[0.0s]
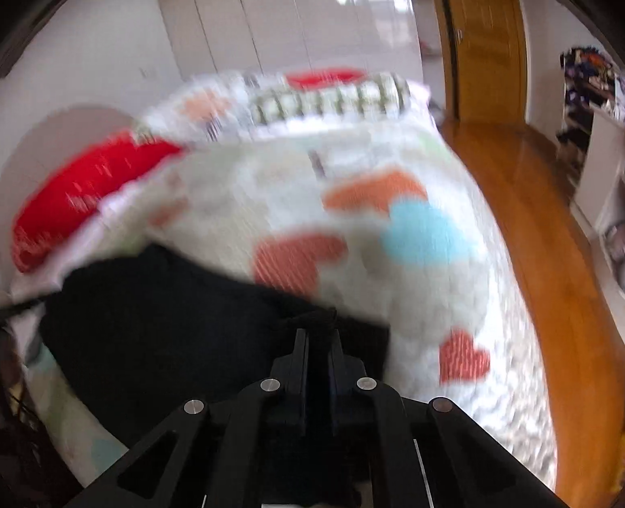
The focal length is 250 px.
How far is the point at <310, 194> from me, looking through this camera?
27.8cm
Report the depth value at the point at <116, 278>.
24.1cm
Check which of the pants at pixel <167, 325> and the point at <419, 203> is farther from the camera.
the point at <419, 203>
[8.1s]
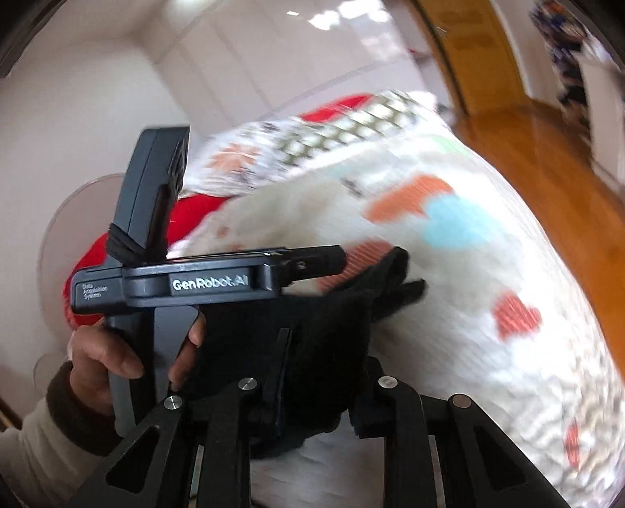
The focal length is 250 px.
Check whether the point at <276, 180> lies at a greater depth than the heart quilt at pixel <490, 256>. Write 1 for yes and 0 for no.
1
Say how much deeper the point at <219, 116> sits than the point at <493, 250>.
189.9cm
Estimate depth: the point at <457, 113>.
198.7cm
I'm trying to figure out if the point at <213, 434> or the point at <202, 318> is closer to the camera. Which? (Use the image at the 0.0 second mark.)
the point at <213, 434>
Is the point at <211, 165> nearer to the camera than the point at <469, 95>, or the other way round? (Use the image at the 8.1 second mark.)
the point at <211, 165>
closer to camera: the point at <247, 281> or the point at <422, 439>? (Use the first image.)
the point at <422, 439>
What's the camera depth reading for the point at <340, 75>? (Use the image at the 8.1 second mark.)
163.0cm
